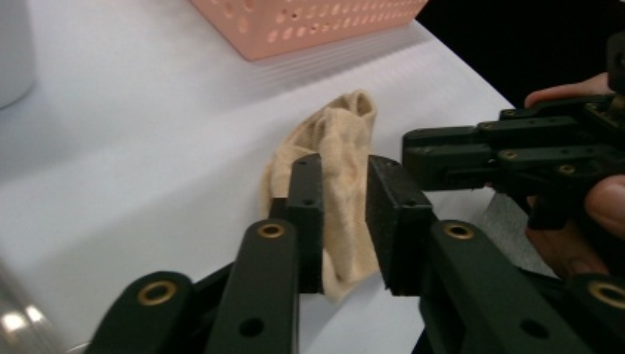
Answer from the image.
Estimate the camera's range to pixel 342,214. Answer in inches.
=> Its depth is about 5.3 inches.
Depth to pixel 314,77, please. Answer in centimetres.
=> 24.9 centimetres.
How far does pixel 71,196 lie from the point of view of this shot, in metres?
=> 0.130 metres.
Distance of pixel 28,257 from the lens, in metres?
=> 0.113 metres.
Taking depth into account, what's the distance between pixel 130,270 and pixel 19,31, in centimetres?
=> Straight line: 10.0 centimetres.
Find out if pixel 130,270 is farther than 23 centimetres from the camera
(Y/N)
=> N.
